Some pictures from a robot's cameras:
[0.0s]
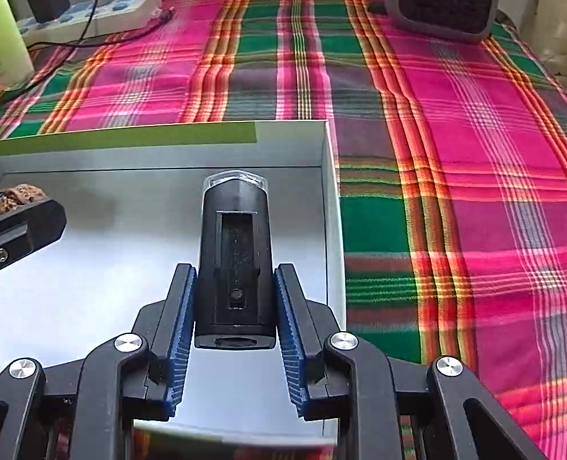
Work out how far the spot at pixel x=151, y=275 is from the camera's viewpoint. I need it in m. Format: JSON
{"estimate_m": 0.166}
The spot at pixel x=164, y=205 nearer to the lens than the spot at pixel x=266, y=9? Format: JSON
{"estimate": true}
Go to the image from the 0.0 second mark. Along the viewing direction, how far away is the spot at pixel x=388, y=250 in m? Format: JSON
{"estimate_m": 0.172}
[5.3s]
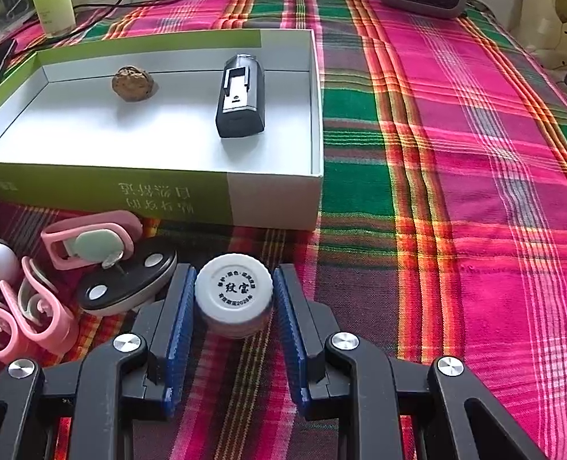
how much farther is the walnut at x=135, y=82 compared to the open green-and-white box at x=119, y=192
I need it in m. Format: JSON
{"estimate_m": 0.058}
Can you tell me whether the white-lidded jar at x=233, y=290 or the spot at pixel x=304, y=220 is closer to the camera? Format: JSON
{"estimate": "white-lidded jar at x=233, y=290"}
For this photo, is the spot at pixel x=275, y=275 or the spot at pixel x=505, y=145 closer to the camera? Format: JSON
{"estimate": "spot at pixel x=275, y=275"}
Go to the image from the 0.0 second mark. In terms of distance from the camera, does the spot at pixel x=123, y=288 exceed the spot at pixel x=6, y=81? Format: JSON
{"estimate": false}
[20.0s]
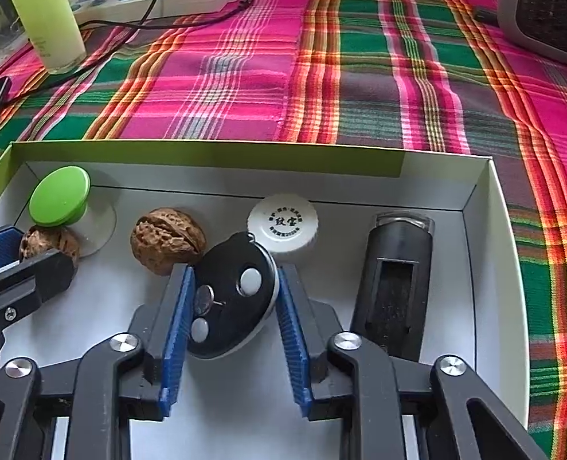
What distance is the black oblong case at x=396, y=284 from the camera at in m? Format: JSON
{"estimate_m": 0.112}
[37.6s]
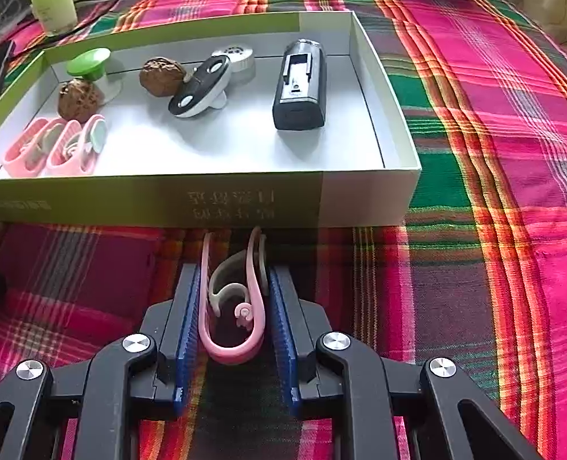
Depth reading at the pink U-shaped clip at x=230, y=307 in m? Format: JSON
{"estimate_m": 0.125}
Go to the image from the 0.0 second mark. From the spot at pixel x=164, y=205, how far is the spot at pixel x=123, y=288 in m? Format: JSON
{"estimate_m": 0.052}
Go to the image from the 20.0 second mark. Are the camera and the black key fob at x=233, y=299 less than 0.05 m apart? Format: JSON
{"estimate": false}
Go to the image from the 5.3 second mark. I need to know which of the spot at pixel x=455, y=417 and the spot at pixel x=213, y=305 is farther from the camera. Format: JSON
{"estimate": "spot at pixel x=213, y=305"}
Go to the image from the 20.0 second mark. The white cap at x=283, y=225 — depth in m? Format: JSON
{"estimate_m": 0.130}
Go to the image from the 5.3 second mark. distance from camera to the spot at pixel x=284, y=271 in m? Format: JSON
{"estimate_m": 0.116}
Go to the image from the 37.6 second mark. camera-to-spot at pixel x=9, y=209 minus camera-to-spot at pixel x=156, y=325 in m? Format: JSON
{"estimate_m": 0.054}
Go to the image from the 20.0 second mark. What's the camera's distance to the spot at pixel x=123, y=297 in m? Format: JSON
{"estimate_m": 0.137}
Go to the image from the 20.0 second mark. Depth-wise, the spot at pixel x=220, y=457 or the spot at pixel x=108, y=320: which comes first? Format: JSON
{"estimate": "spot at pixel x=220, y=457"}
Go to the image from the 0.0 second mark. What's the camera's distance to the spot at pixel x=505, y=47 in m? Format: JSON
{"estimate_m": 0.290}
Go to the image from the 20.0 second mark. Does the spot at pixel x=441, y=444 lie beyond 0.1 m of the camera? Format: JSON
{"estimate": false}
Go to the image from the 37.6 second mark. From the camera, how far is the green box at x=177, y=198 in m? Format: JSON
{"estimate_m": 0.131}
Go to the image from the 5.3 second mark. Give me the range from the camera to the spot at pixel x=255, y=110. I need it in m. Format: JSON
{"estimate_m": 0.184}
